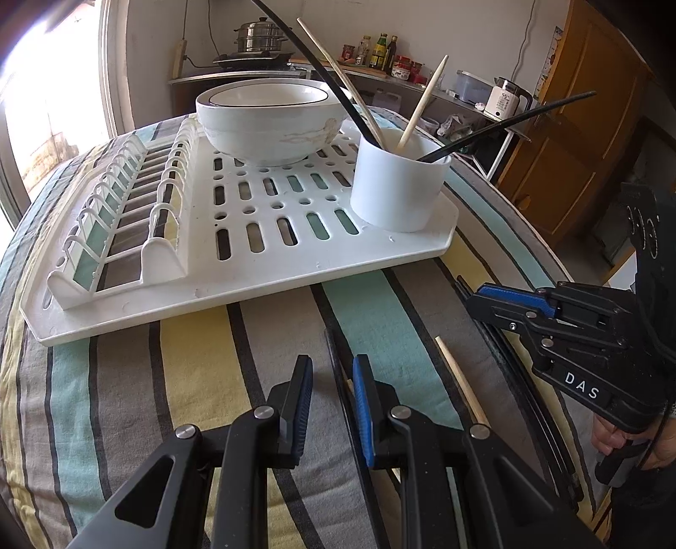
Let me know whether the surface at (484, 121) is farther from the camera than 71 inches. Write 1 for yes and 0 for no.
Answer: 0
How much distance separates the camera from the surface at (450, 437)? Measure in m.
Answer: Around 0.066 meters
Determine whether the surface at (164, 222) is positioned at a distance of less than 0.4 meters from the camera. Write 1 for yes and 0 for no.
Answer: 1
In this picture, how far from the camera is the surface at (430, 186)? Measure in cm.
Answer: Around 15.8 centimeters
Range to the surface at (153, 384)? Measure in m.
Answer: Around 0.109 meters
